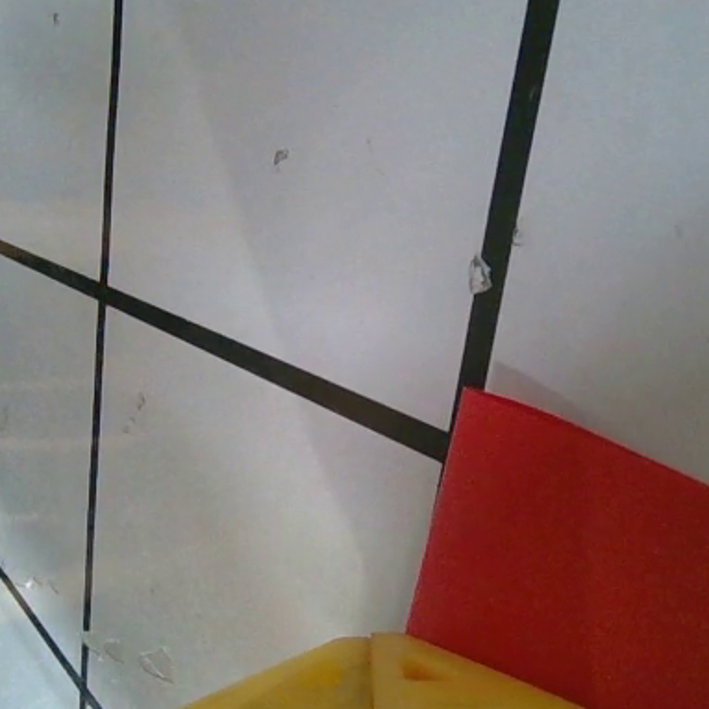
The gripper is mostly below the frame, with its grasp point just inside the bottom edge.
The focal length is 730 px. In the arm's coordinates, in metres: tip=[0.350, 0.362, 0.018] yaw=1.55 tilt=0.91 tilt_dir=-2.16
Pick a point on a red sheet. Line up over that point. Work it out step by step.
Red sheet: at (587, 572)
Spot straight below the gripper: (403, 663)
Error right in the picture ~ 0.029 m
Error up in the picture ~ 0.019 m
Picture right, in the arm's axes = (cos(yaw), sin(yaw)) = (cos(1.55), sin(1.55)) = (0.021, 1.000)
Picture up, in the arm's axes = (-sin(yaw), cos(yaw)) = (-1.000, 0.021)
Move = error right * picture right + error up * picture up = 0.029 * (0.021, 1.000) + 0.019 * (-1.000, 0.021) = (-0.018, 0.029) m
Goal = tip + move = (0.350, 0.362) + (-0.018, 0.029) = (0.332, 0.391) m
Distance to move = sqrt((-0.018)**2 + 0.029**2) = 0.034 m
Already lined up (within 0.02 m)? 0.034 >= 0.02, so no
